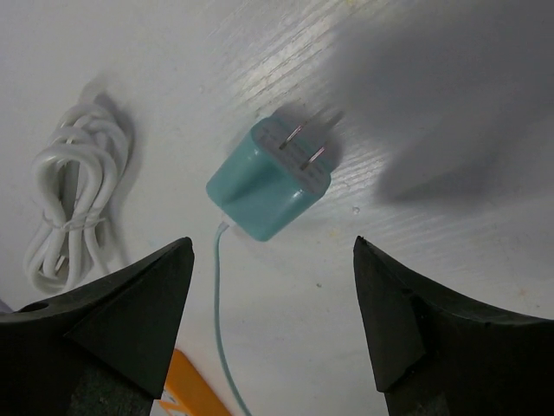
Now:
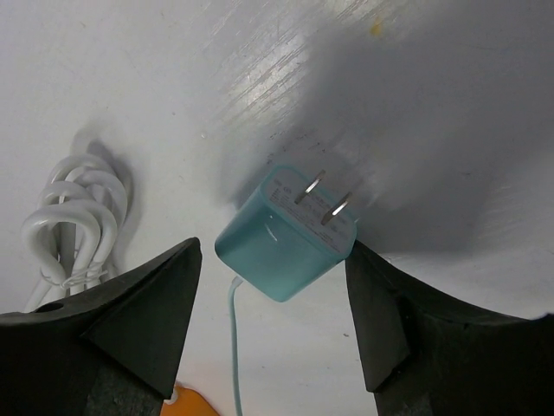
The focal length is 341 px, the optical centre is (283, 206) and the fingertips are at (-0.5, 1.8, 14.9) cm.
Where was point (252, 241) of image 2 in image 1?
[240, 183]
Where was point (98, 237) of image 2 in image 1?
[99, 182]
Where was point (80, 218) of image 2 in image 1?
[86, 159]
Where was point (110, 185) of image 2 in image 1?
[113, 135]
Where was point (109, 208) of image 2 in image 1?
[111, 155]
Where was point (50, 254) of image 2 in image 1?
[54, 196]
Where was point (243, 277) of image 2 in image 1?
[230, 217]
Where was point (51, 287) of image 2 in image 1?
[52, 230]
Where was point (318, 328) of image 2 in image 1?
[294, 277]
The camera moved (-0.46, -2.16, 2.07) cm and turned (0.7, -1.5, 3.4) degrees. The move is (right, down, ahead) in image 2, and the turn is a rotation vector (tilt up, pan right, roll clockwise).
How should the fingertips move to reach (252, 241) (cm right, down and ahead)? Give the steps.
Same point in image 1: (240, 183)
Lens distortion: small
With the camera's turn undone = (240, 183) rotated by (-0.7, 1.5, -3.4) degrees = (248, 190)
Disparity in y = 190 − 241 = -51 px
Pixels from centre = 190 − 206 = -16 px
Depth = (focal length × move down − pixels from centre × move ahead) / disparity = (341 × (-2.16) − (-16) × 2.07) / (-51) = (-736.56 − (-33.12)) / (-51) = -703.44 / (-51) = 13.8 cm
Right of the camera = (x − centre x) × depth / focal length = (252 − 283) × 13.8 / 341 = -1.3 cm
Down from the camera = (y − centre y) × depth / focal length = (241 − 206) × 13.8 / 341 = 1.4 cm
Offset = (right, down, depth) − fingertips = (-1.3, 1.4, 13.8) − (-0.5, 1.8, 14.9) = (-0.8, -0.4, -1.1) cm
Between the fingers? maybe
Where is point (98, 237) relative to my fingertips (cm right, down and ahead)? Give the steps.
Same point in image 1: (99, 182)
Lens distortion: small
With the camera's turn undone = (99, 182) rotated by (-0.7, 1.5, -3.4) degrees = (110, 197)
Disparity in y = 197 − 237 = -40 px
Pixels from centre = 197 − 206 = -9 px
Depth = (focal length × move down − pixels from centre × move ahead) / disparity = (341 × (-2.16) − (-9) × 2.07) / (-40) = (-736.56 − (-18.63)) / (-40) = -717.93 / (-40) = 17.9 cm
Right of the camera = (x − centre x) × depth / focal length = (98 − 283) × 17.9 / 341 = -9.7 cm
Down from the camera = (y − centre y) × depth / focal length = (237 − 206) × 17.9 / 341 = 1.6 cm
Offset = (right, down, depth) − fingertips = (-9.7, 1.6, 17.9) − (-0.5, 1.8, 14.9) = (-9.2, -0.2, 3.0) cm
Between the fingers? no
